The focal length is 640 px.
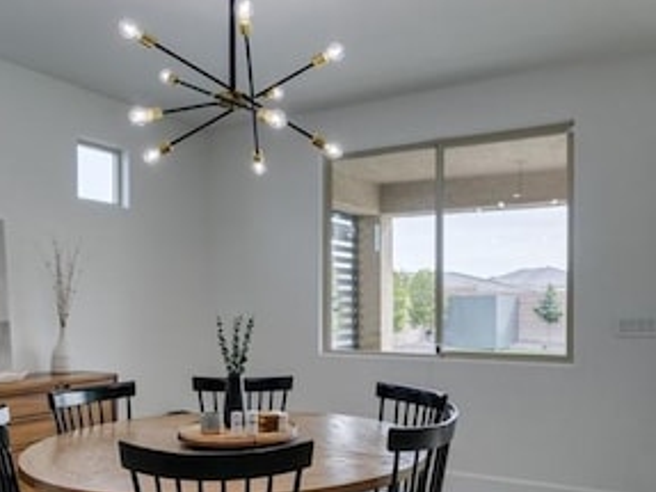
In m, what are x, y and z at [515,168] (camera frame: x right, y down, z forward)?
(1.30, -0.52, 4.52)

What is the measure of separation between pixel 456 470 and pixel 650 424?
1.28 metres

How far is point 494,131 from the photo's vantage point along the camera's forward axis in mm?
4503

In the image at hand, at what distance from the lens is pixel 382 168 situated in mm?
5015

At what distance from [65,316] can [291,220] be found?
6.11ft

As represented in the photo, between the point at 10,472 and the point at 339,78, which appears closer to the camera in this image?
the point at 10,472

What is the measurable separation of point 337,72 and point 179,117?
163cm

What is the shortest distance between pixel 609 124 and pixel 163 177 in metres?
3.29

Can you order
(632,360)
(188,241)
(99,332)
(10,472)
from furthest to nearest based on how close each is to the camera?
(188,241) → (99,332) → (632,360) → (10,472)

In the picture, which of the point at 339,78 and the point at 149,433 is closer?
the point at 149,433

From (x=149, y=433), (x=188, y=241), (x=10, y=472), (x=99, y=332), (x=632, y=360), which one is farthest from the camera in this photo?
(x=188, y=241)

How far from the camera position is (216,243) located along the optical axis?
556 cm

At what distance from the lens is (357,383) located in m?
4.78

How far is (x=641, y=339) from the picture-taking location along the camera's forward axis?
153 inches

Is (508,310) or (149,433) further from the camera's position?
(508,310)

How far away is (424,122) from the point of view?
4.75m

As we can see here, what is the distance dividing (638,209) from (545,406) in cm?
136

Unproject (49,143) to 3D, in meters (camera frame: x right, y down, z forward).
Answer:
(-1.87, -0.67, 4.40)

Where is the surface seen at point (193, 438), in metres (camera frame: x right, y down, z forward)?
(-0.50, 0.72, 2.33)

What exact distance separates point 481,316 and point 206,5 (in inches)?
104

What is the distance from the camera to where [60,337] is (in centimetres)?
417

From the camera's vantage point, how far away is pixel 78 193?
460 centimetres

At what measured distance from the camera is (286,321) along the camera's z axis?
515 cm
